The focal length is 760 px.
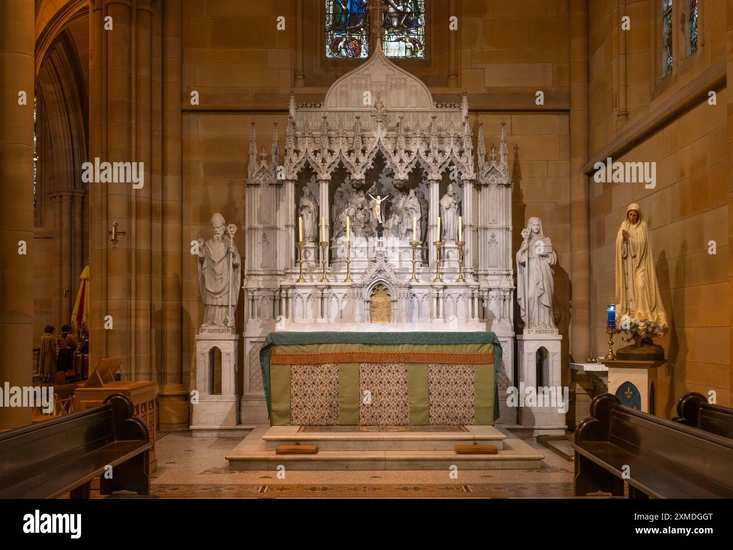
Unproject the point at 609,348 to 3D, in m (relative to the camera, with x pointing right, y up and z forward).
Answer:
(2.91, -0.88, 9.08)

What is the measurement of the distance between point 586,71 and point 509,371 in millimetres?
4749

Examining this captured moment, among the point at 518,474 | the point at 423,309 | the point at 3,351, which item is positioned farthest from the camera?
the point at 423,309

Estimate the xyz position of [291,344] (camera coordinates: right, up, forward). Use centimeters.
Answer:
(-89, -82, 893)

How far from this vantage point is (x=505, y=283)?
10762 millimetres

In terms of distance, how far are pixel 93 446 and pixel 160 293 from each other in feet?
18.5

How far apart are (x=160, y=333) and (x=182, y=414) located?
4.16ft

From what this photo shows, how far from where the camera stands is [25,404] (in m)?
6.35

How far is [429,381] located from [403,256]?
2438mm

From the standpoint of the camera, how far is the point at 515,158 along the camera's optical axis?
1173cm

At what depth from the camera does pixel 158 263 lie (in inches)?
448

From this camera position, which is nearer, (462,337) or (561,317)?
(462,337)

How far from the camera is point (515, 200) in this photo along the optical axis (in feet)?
38.4

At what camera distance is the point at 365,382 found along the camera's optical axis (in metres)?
8.92

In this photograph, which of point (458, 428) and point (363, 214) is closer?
point (458, 428)

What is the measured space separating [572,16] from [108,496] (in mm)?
9513

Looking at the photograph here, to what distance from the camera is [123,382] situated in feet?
26.8

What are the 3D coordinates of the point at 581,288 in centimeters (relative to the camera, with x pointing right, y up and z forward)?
(322, -20, 1133)

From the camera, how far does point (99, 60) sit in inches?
447

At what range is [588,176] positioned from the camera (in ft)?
37.5

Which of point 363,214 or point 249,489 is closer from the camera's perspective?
point 249,489

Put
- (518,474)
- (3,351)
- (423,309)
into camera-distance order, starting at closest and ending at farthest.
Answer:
(3,351)
(518,474)
(423,309)
